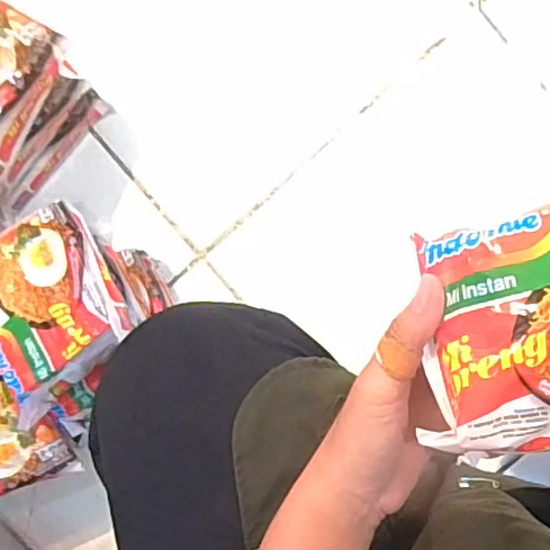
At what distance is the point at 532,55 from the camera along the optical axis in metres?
0.530

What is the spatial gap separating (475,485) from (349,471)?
0.122 meters

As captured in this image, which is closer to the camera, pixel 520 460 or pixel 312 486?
pixel 312 486

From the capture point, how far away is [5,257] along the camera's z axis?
0.499 meters

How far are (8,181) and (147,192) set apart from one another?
3.91 inches

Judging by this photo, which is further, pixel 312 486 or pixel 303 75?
pixel 303 75

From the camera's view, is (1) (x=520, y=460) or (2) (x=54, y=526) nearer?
(1) (x=520, y=460)

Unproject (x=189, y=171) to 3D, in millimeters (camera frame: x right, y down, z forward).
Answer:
(-65, -79, 569)

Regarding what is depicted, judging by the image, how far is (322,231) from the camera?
0.550m

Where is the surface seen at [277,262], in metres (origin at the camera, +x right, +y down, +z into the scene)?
(0.005, -0.007, 0.551)

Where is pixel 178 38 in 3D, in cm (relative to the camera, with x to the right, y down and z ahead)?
(-7.0, -18.2, 57.7)

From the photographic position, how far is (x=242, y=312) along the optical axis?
413 mm

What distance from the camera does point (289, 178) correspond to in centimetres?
55.7

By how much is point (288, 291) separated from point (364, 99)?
168mm

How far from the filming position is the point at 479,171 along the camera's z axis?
53.1cm

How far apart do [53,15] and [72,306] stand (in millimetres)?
247

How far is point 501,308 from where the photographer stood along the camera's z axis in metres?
0.253

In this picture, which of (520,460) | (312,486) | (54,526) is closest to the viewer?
(312,486)

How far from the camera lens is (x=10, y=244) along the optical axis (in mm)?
504

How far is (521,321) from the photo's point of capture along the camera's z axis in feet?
0.810

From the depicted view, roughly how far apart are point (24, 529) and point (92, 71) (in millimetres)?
383

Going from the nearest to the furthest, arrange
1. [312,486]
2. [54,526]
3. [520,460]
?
[312,486], [520,460], [54,526]

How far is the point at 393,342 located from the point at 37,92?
349 mm
